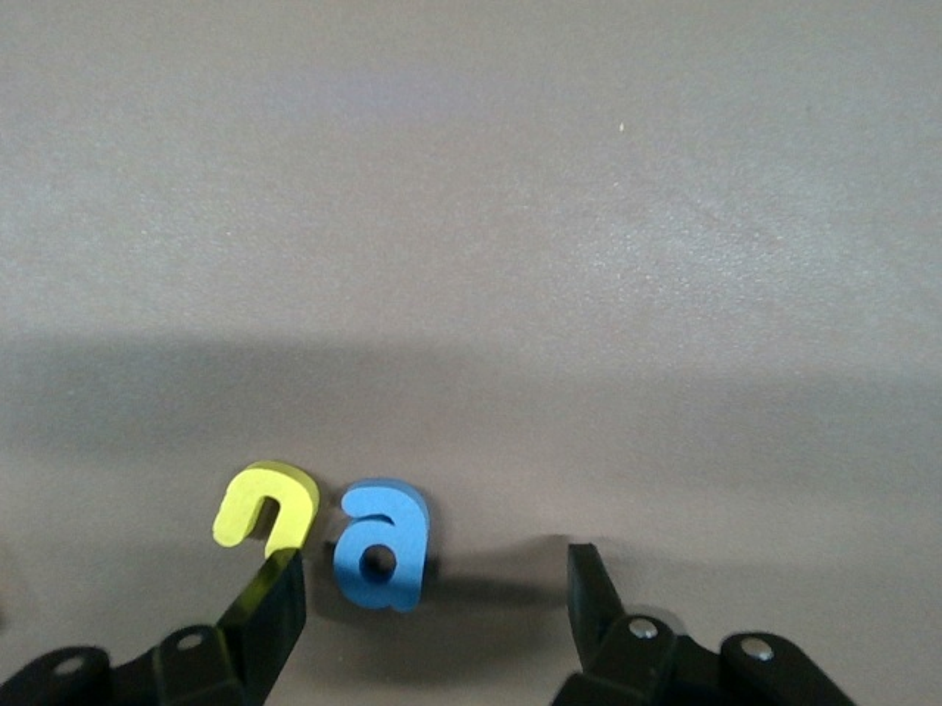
Is it an upward or downward move in the gripper's image to point at the yellow hook-shaped letter?
=> up
